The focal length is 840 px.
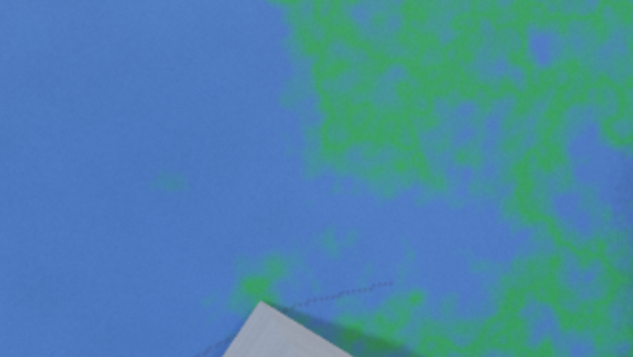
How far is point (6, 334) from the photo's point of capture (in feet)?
0.407

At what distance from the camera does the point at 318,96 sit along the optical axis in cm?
13.1

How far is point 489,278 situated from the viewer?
14.6 cm

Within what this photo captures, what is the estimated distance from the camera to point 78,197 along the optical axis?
123 millimetres

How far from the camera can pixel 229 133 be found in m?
0.128

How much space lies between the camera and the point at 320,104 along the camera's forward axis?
131 millimetres

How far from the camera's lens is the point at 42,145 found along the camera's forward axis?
4.74 inches

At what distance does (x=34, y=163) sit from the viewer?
0.120 metres

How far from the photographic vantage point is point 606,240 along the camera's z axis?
0.151 metres
